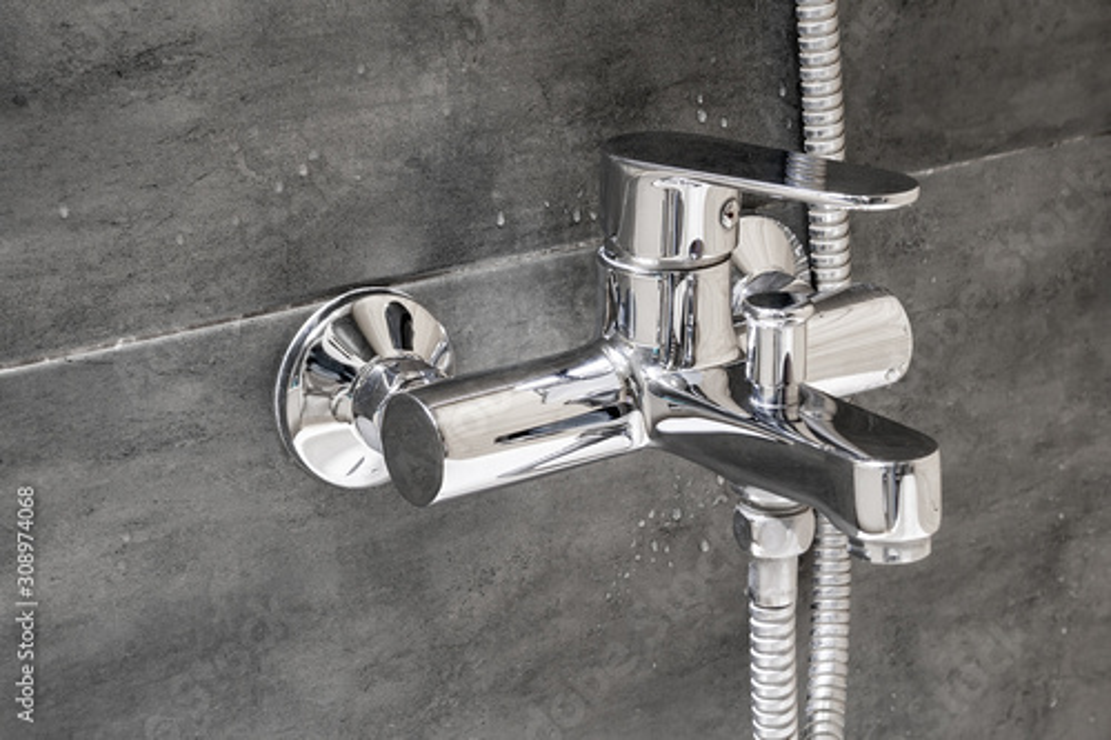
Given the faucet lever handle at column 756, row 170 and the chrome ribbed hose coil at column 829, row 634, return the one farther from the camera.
The chrome ribbed hose coil
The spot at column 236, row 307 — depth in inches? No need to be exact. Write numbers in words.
Twenty-nine inches
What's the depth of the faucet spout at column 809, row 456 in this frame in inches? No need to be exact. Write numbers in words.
Twenty-six inches
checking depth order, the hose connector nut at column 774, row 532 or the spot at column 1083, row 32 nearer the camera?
The hose connector nut at column 774, row 532
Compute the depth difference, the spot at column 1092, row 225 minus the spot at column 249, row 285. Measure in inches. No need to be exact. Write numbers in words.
Eight inches
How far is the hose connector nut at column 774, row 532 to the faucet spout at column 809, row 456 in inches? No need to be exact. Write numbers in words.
Three inches
